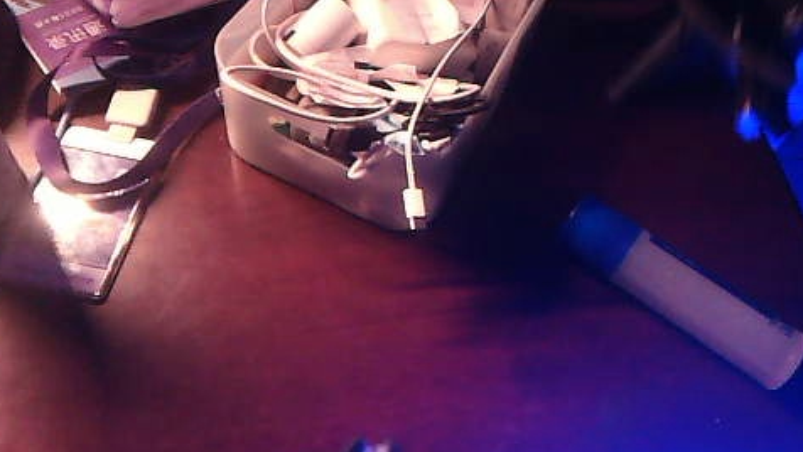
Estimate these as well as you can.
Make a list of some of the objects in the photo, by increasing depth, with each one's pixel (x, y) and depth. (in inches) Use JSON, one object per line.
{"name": "white charging cable", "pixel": [230, 73], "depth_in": 16.7}
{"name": "purple lanyard", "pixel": [157, 63], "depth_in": 19.9}

